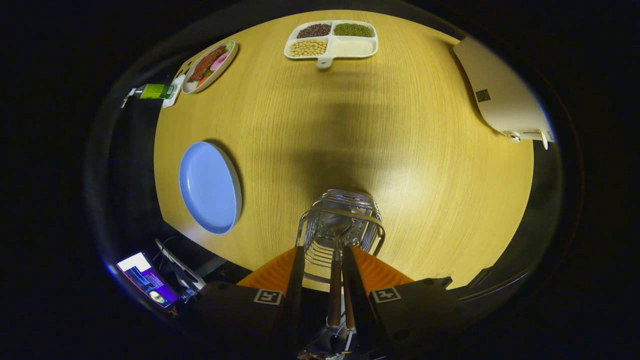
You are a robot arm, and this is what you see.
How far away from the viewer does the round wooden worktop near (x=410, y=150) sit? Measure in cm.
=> 19.4
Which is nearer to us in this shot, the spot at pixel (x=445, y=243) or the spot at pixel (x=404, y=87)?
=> spot at pixel (x=404, y=87)
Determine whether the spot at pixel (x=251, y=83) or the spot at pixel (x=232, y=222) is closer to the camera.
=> spot at pixel (x=251, y=83)
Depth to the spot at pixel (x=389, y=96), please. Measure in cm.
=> 18.2
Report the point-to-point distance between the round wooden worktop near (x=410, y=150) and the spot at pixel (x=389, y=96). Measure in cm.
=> 9.2
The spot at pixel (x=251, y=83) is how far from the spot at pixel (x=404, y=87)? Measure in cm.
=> 26.0
